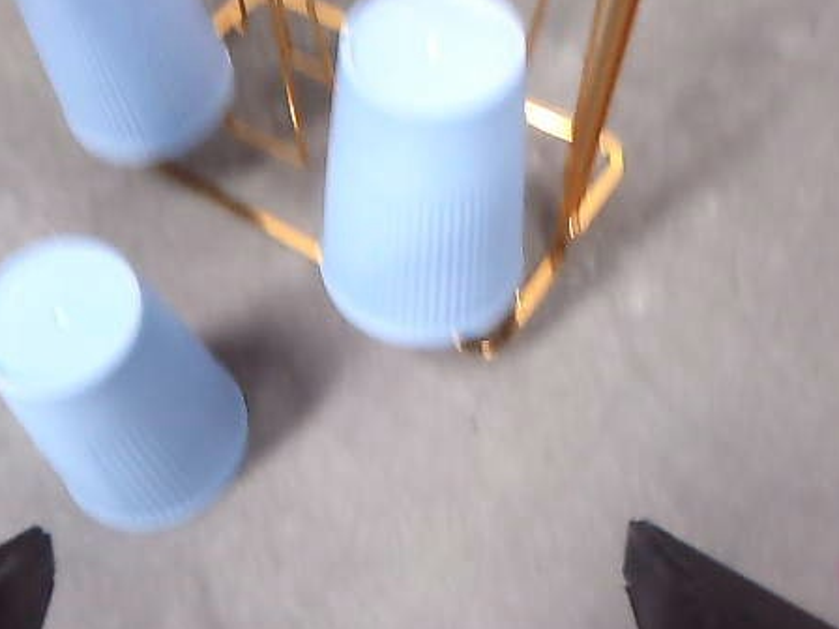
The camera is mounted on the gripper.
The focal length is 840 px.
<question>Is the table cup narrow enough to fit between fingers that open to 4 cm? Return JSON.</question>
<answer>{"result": false}</answer>
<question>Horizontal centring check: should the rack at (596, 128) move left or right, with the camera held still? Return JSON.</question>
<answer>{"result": "left"}</answer>
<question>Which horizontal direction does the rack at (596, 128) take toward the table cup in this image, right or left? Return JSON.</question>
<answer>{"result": "left"}</answer>
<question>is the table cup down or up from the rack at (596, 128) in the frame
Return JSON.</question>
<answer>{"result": "down"}</answer>
